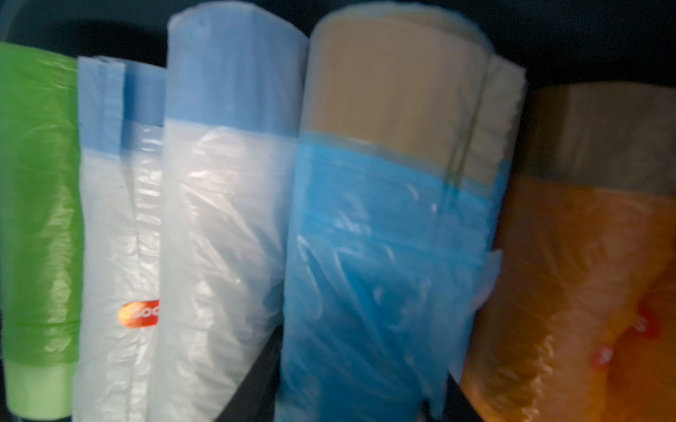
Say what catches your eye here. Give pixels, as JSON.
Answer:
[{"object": "blue roll", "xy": [378, 257]}]

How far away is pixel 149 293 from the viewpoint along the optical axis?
0.093 m

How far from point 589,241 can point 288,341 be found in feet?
0.299

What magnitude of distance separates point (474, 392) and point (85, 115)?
167 mm

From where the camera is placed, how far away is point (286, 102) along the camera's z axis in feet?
0.222

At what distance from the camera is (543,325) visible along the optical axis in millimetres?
87

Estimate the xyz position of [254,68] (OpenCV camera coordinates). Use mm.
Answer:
(-22, -34, 65)

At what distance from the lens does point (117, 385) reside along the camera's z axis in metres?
0.097

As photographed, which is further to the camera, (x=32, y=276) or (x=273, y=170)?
(x=32, y=276)

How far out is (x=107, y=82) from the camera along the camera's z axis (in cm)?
8.0

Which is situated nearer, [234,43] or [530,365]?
[234,43]

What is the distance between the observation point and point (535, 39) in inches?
3.19

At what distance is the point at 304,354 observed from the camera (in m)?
0.066

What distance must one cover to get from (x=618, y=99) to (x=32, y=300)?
0.212 metres

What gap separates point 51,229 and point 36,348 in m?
0.049

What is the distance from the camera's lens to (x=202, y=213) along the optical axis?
0.242ft

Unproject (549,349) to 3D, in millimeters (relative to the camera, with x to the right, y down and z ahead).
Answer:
(69, 42, 87)
